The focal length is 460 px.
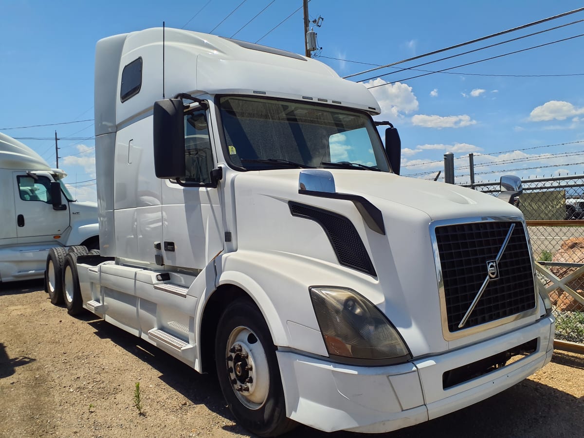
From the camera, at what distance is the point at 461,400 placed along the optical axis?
2764mm

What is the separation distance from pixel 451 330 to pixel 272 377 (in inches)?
47.3

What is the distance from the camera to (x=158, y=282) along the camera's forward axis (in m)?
4.66

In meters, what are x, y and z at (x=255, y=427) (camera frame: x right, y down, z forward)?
(-0.26, 1.47, 3.29)

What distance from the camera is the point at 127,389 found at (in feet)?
14.5

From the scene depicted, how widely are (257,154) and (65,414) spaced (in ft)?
9.02

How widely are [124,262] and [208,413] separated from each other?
264 cm

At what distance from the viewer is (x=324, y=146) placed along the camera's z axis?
4.20 m

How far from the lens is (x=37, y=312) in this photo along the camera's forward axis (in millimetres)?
7992

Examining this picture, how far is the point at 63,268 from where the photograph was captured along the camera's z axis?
7934mm

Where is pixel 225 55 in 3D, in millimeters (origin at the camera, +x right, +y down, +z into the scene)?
(-597, -1473, 4180)

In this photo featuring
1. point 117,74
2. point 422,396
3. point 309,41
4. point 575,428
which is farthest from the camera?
point 309,41

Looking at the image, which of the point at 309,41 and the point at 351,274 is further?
the point at 309,41

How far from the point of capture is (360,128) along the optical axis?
4633 millimetres

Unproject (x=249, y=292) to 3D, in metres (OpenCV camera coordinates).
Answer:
(-0.30, 0.51, 3.23)

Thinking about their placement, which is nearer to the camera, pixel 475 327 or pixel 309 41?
pixel 475 327

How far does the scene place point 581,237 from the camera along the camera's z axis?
664cm

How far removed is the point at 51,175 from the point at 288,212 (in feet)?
32.1

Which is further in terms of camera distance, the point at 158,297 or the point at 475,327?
the point at 158,297

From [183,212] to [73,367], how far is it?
2.34 m

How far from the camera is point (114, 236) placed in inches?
232

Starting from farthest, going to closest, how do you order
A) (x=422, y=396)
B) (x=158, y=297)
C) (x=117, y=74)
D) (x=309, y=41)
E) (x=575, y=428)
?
(x=309, y=41)
(x=117, y=74)
(x=158, y=297)
(x=575, y=428)
(x=422, y=396)

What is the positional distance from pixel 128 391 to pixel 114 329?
8.99 feet
